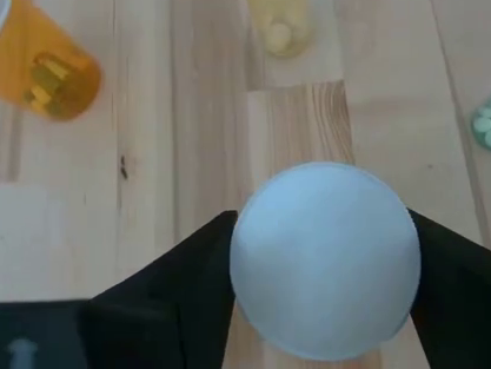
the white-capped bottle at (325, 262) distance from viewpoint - 8.6 cm.
